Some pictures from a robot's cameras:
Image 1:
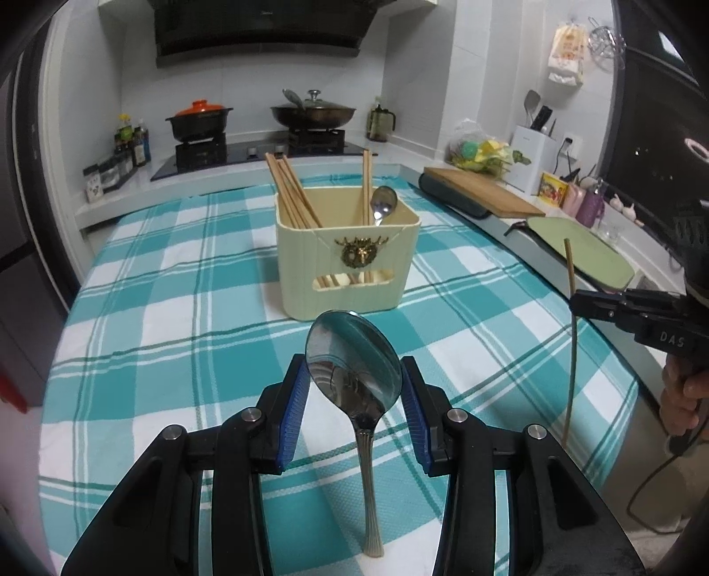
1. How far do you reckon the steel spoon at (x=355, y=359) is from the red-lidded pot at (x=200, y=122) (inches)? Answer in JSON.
{"estimate_in": 36.5}
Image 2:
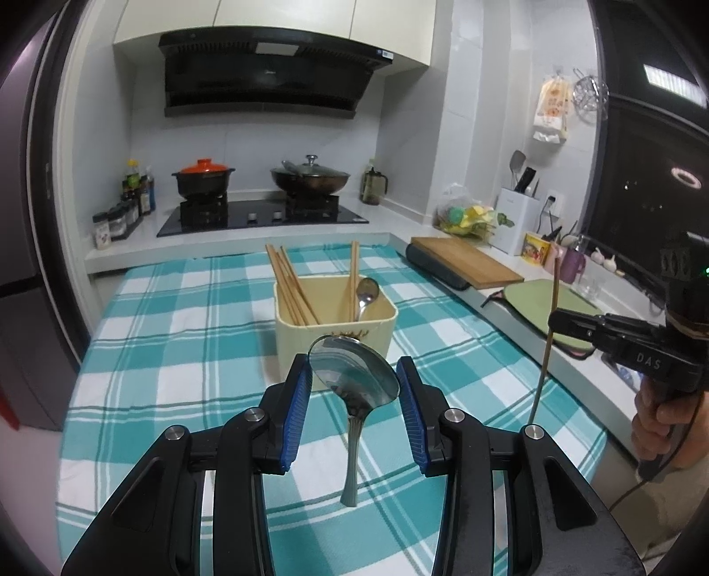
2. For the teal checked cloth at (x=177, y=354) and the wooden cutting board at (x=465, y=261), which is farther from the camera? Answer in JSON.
{"estimate": "wooden cutting board"}
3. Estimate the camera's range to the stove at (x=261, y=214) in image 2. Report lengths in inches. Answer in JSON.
{"estimate_in": 36.2}
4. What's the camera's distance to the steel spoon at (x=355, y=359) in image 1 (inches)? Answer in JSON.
{"estimate_in": 4.2}
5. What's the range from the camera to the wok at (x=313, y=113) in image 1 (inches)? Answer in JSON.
{"estimate_in": 29.4}
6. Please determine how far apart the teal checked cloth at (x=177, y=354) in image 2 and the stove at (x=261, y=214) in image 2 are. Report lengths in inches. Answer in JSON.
{"estimate_in": 26.0}
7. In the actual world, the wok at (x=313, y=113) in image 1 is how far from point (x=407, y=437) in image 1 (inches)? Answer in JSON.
{"estimate_in": 35.7}
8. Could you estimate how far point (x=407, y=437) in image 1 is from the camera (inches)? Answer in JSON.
{"estimate_in": 8.8}
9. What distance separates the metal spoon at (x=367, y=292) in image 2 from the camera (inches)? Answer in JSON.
{"estimate_in": 16.6}
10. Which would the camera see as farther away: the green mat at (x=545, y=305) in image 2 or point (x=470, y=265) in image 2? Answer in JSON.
{"estimate": "point (x=470, y=265) in image 2"}
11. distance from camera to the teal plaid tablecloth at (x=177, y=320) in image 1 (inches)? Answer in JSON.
{"estimate_in": 11.8}
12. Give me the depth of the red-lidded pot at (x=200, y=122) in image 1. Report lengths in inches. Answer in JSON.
{"estimate_in": 25.5}
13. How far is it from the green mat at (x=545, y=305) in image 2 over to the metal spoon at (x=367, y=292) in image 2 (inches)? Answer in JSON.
{"estimate_in": 18.1}
